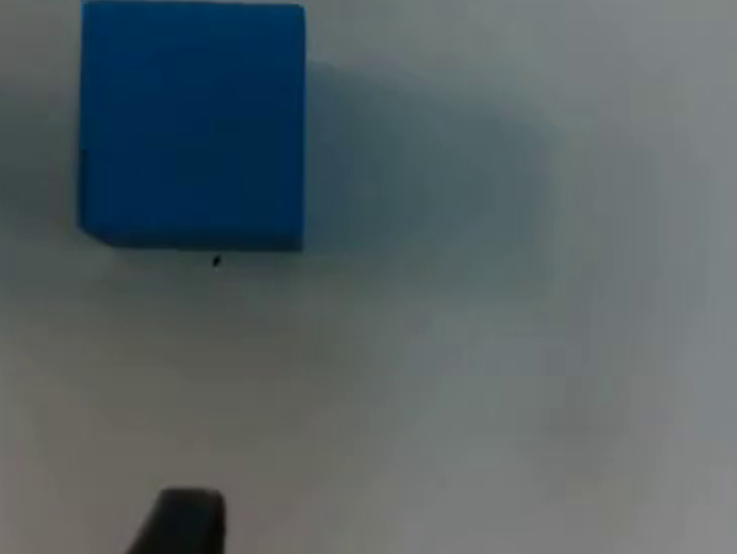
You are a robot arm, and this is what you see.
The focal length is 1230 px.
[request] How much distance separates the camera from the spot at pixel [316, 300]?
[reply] 0.314 m
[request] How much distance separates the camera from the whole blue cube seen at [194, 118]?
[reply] 0.265 m
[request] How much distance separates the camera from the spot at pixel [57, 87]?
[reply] 0.313 m
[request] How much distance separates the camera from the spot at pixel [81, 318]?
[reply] 0.309 m
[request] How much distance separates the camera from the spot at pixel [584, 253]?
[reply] 0.319 m
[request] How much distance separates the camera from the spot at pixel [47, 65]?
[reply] 0.314 m
